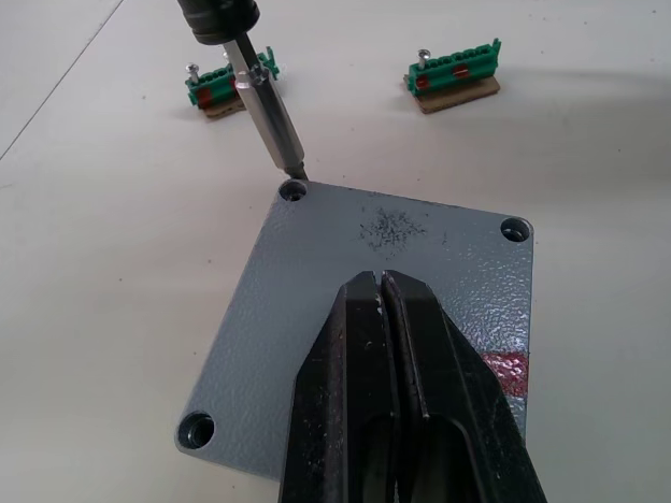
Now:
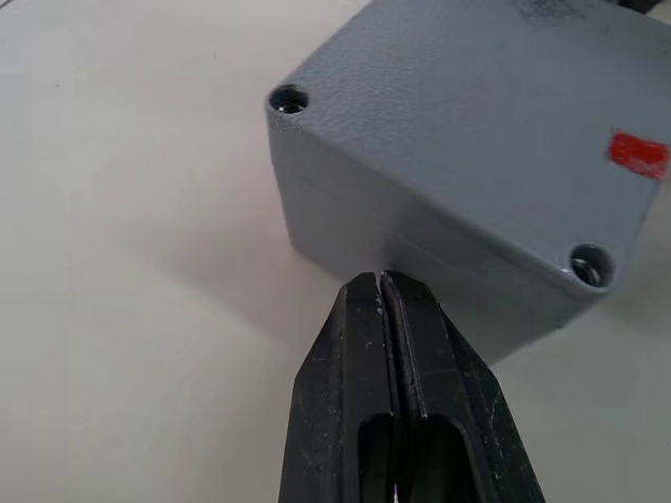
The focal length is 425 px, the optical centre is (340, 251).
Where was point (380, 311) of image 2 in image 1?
on the gripper
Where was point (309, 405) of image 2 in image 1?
on the gripper
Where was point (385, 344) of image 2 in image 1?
on the gripper
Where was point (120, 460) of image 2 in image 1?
out of view
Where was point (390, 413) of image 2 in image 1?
on the gripper
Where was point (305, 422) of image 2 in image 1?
on the gripper
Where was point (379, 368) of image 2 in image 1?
on the gripper
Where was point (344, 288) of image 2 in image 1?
on the gripper
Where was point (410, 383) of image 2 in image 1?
on the gripper
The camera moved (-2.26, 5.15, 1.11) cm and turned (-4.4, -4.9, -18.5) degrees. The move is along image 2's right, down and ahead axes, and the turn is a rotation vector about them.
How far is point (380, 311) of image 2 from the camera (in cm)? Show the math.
Same point in image 1: it moves with the camera, so can't triangulate
Depth by eye ≈ 7.8 cm
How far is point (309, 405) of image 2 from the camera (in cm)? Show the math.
Same point in image 1: it moves with the camera, so can't triangulate
Depth by eye ≈ 6.0 cm
